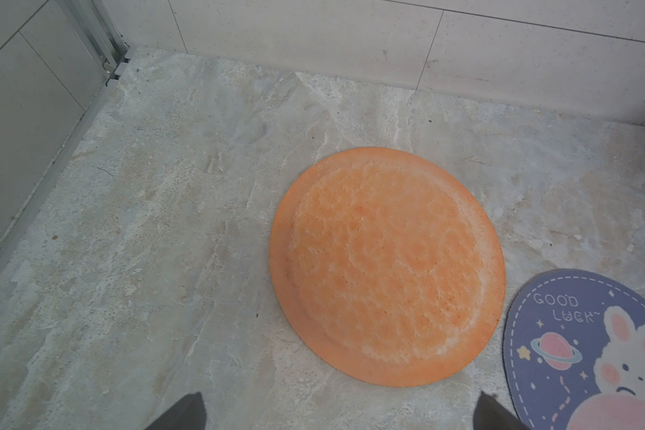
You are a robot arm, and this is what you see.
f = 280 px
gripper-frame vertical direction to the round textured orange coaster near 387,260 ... down
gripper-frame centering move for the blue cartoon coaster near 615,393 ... right by 216 mm / down by 115 mm
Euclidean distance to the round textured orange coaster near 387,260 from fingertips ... 161 mm
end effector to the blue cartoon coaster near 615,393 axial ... 83 mm
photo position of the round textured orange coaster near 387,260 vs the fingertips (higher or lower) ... higher
